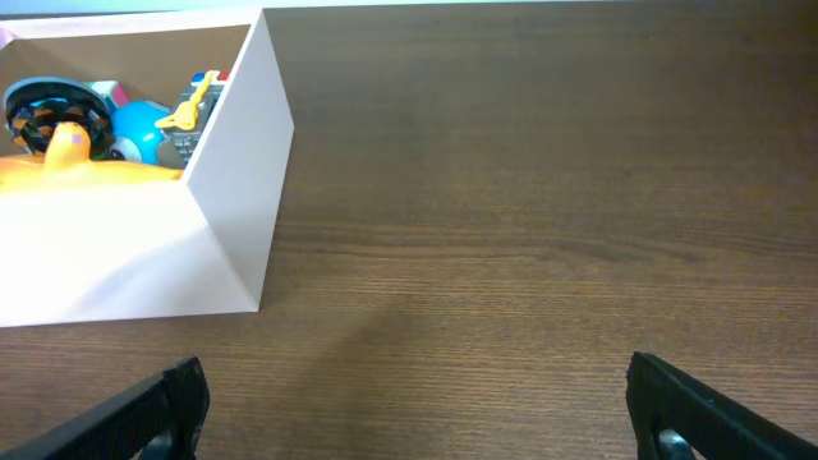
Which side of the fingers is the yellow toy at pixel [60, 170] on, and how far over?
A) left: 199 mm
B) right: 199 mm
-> A
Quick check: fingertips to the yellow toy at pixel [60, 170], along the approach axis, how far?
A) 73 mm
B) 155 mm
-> B
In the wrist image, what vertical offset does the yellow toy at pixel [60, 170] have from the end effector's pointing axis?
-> Up: 4 mm
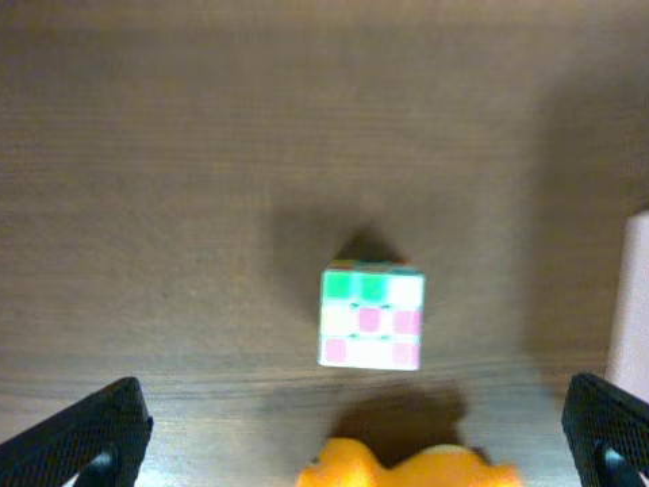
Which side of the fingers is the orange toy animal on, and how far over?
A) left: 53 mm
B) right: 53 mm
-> B
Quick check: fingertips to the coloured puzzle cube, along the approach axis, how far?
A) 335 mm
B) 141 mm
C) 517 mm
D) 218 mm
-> B
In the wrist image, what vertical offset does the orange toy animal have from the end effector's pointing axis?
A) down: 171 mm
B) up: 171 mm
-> A
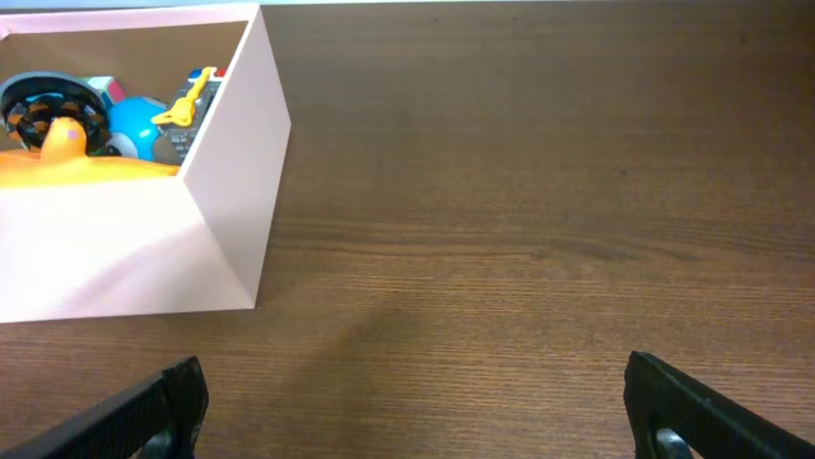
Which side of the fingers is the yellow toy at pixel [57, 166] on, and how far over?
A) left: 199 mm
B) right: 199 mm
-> A
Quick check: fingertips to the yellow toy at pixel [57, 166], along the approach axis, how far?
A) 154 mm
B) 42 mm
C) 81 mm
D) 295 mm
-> A
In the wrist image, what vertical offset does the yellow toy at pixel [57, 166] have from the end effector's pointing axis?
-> Up: 6 mm
